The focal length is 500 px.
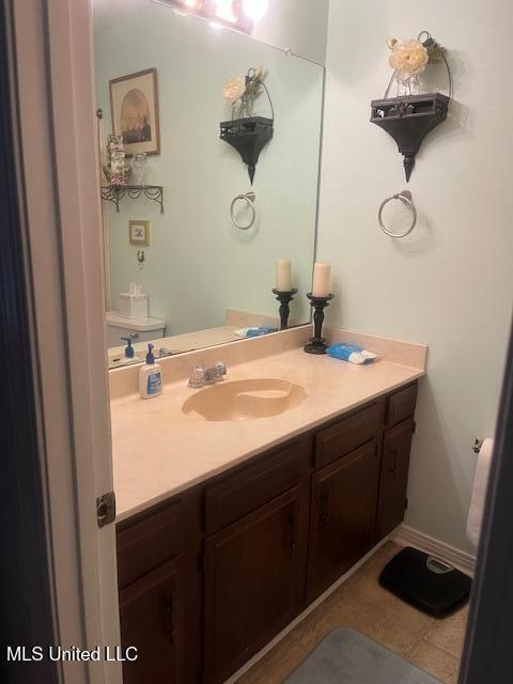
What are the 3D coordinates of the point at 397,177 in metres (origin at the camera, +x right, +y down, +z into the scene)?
(0.57, -0.66, 2.04)

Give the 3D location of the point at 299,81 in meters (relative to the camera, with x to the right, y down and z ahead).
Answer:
(0.19, -1.13, 2.18)

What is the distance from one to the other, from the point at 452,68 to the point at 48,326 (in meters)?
1.78

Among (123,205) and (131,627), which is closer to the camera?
(131,627)

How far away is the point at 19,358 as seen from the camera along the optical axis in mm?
769

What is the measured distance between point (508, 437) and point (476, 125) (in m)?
1.78

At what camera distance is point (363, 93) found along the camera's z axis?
2.08m

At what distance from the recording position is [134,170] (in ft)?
5.77

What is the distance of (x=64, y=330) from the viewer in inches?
30.3

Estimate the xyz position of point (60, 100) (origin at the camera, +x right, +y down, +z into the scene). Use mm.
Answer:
(-272, -334, 698)

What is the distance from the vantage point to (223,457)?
4.26 ft

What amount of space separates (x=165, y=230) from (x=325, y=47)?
1.09m

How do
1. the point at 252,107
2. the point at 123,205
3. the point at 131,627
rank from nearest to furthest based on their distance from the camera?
the point at 131,627
the point at 123,205
the point at 252,107

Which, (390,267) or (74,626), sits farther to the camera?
(390,267)

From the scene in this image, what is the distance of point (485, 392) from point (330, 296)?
75 cm

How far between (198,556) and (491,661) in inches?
38.9

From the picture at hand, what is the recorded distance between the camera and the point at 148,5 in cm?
164

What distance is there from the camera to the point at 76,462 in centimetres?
83

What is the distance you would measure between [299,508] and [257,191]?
52.6 inches

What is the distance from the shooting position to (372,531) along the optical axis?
6.77ft

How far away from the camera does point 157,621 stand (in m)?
1.21

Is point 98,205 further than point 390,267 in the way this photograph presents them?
No

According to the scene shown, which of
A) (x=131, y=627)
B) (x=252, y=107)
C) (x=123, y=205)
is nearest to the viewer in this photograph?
(x=131, y=627)
